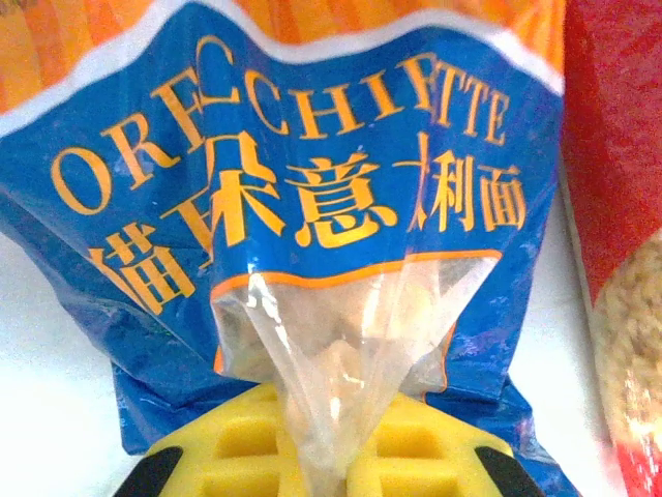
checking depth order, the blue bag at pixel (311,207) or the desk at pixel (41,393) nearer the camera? the blue bag
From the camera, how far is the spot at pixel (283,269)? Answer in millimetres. 67mm
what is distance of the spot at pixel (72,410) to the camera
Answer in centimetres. 13.8cm
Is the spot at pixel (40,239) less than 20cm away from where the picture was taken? yep
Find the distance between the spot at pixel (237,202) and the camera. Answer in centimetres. 6.7cm
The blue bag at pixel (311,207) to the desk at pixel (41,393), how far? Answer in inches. 5.0in
